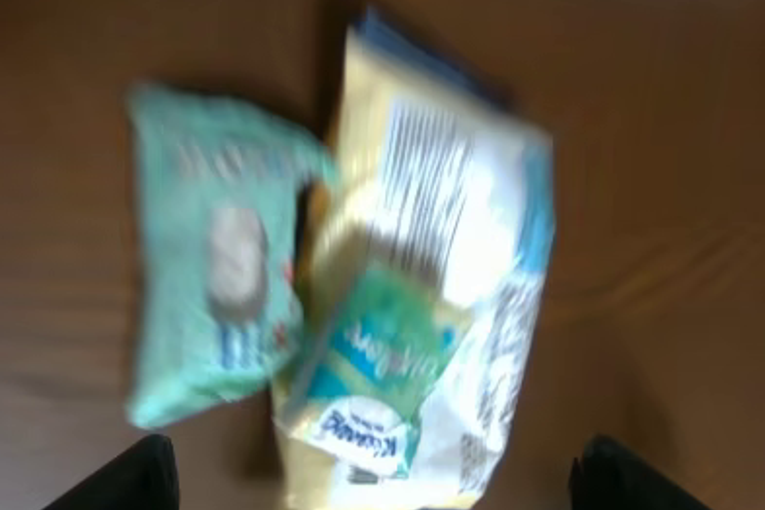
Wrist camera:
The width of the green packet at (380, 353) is 48mm.
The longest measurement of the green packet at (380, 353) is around 69mm.
